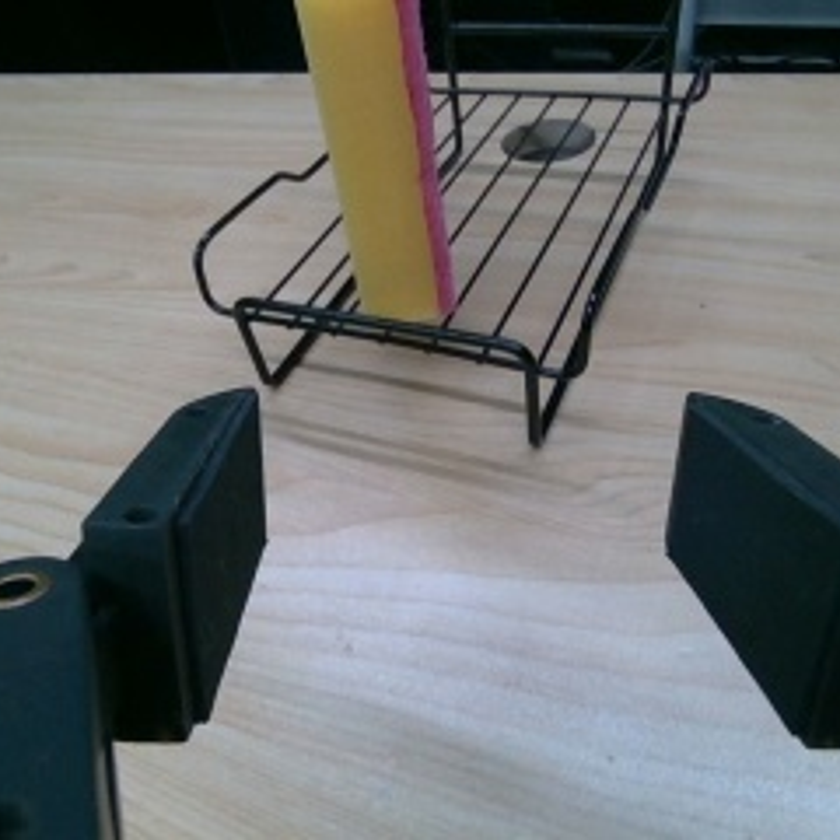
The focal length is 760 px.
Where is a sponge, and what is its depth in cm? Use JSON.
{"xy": [386, 246], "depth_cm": 23.3}
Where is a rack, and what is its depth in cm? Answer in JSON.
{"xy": [547, 190], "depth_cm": 36.8}
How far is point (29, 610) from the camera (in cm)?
6.2
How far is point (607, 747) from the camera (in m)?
0.185
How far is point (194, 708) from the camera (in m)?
0.075
